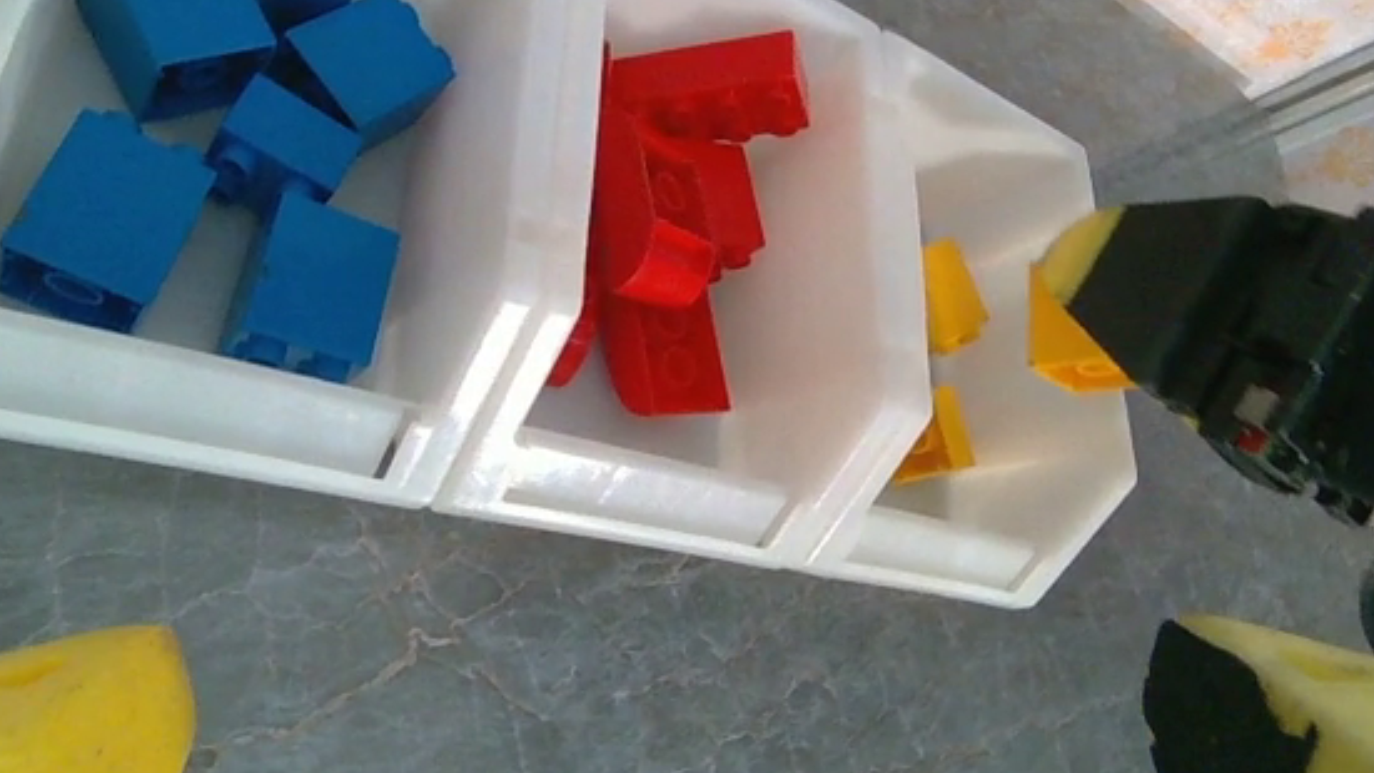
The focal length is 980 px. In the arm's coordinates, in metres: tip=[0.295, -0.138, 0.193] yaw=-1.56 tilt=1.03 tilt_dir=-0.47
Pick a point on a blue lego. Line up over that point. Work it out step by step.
Blue lego: pixel (98, 233)
Spot straight below the gripper: (197, 711)
Offset right in the image ≈ -0.045 m
Offset up in the image ≈ 0.097 m
Image right, in the arm's axes = (cos(yaw), sin(yaw)) = (cos(-1.56), sin(-1.56)) = (0.011, -1.000)
Image up, in the arm's axes = (-sin(yaw), cos(yaw)) = (1.000, 0.011)
Move = offset right × image right + offset up × image up = -0.045 × (0.011, -1.000) + 0.097 × (1.000, 0.011) = (0.097, 0.046) m
Goal = tip + move = (0.295, -0.138) + (0.097, 0.046) = (0.392, -0.092) m
Length of the move = √(0.097² + 0.046²) = 0.107 m
Already lined up (within 0.02 m)? 0.107 ≥ 0.02, so no
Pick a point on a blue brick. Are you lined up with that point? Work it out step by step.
Blue brick: pixel (320, 268)
Spot straight below the gripper: (197, 711)
Offset right in the image ≈ 0.004 m
Offset up in the image ≈ 0.102 m
Image right, in the arm's axes = (cos(yaw), sin(yaw)) = (cos(-1.56), sin(-1.56)) = (0.011, -1.000)
Image up, in the arm's axes = (-sin(yaw), cos(yaw)) = (1.000, 0.011)
Move = offset right × image right + offset up × image up = 0.004 × (0.011, -1.000) + 0.102 × (1.000, 0.011) = (0.102, -0.003) m
Goal = tip + move = (0.295, -0.138) + (0.102, -0.003) = (0.397, -0.141) m
Length of the move = √(0.102² + (-0.003)²) = 0.102 m
Lined up (within 0.02 m)? 0.102 ≥ 0.02, so no
